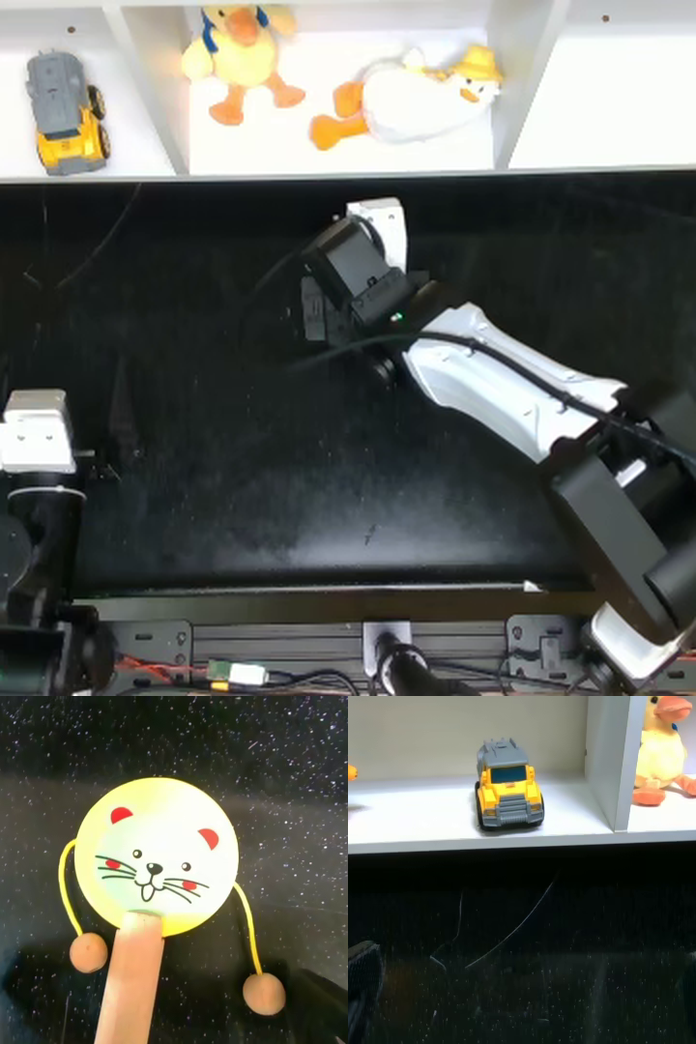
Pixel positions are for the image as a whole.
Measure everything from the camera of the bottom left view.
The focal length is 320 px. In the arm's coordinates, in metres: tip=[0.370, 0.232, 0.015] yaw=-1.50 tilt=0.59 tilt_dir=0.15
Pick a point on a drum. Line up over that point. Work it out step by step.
Drum: pixel (157, 870)
Going straight down, the gripper lands at: (136, 970)
Error right in the image ~ 0.005 m
Error up in the image ~ 0.031 m
Image right, in the arm's axes = (cos(yaw), sin(yaw)) = (cos(-1.50), sin(-1.50)) = (0.071, -0.997)
Image up, in the arm's axes = (-sin(yaw), cos(yaw)) = (0.997, 0.071)
Move = error right * image right + error up * image up = 0.005 * (0.071, -0.997) + 0.031 * (0.997, 0.071) = (0.031, -0.003) m
New position = tip + move = (0.370, 0.232) + (0.031, -0.003) = (0.401, 0.229) m
Length of the move = sqrt(0.031**2 + (-0.003)**2) = 0.031 m
Lined up to begin with (within 0.02 m)? 0.031 >= 0.02, so no
